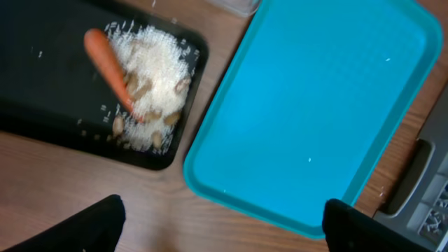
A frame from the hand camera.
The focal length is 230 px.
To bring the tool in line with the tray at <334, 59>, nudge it right.
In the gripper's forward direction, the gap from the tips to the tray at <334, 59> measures 29.3 centimeters.
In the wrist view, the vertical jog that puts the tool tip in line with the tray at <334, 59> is 1.1 centimeters up.
